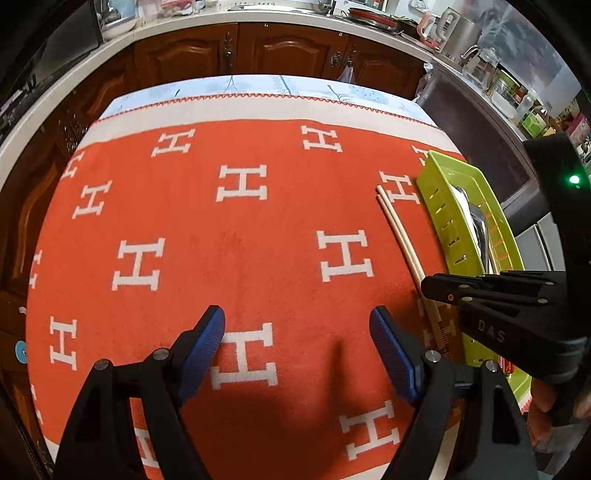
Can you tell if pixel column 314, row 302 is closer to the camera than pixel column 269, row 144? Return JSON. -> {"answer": true}
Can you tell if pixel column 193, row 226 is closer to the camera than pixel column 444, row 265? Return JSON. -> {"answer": true}
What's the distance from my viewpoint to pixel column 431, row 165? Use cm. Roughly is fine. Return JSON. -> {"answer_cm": 21}
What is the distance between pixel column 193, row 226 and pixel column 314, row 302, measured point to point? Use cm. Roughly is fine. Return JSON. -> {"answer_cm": 12}
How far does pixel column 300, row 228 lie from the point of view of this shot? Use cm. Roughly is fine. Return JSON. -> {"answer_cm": 19}
